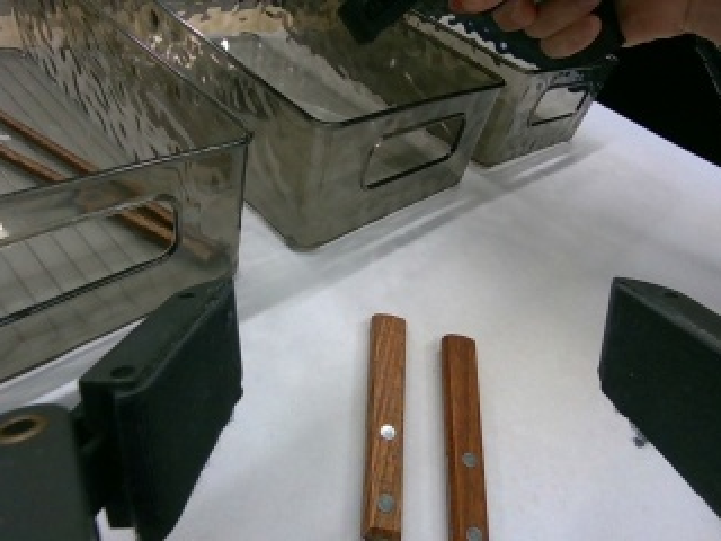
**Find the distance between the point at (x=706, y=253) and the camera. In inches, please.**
~14.2 inches

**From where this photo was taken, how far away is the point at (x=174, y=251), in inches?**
~7.8 inches

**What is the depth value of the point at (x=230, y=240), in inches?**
~8.6 inches

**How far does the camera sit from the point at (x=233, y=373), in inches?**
~3.8 inches

